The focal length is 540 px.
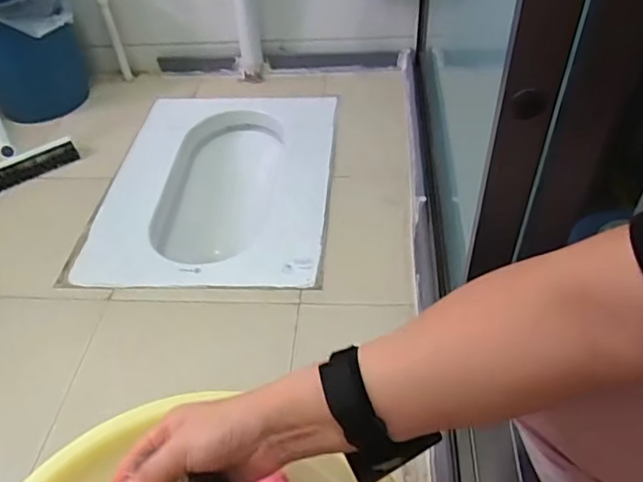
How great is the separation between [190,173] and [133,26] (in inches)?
15.17

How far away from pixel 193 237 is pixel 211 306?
0.362 meters

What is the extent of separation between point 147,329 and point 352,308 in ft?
0.992

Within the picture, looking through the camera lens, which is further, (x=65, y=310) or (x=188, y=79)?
(x=188, y=79)

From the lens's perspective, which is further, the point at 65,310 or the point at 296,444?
the point at 65,310

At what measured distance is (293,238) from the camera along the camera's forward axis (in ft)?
3.746

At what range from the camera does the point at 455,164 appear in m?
0.922

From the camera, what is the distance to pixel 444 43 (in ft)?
4.173

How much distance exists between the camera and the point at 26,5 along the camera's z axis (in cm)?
106.1

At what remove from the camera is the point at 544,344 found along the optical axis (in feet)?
1.030

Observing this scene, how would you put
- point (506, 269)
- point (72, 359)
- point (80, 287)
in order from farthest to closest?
point (80, 287), point (72, 359), point (506, 269)

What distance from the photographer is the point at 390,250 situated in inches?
34.82

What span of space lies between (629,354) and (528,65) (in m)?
0.332

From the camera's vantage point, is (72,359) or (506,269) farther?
(72,359)

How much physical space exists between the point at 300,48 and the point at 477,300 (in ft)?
3.508

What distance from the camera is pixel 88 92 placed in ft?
4.433

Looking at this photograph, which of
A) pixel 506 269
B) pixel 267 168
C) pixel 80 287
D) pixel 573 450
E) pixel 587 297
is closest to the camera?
pixel 587 297

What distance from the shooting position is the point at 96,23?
121.0 centimetres

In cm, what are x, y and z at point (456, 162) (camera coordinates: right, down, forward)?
(23.1, -13.4, 92.4)

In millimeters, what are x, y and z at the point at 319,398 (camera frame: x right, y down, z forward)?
(-1, 103, 355)

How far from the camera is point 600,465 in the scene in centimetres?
41.7

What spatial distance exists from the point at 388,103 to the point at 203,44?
0.467m

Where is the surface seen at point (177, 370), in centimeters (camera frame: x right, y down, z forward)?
(-20.3, 18.3, 75.9)
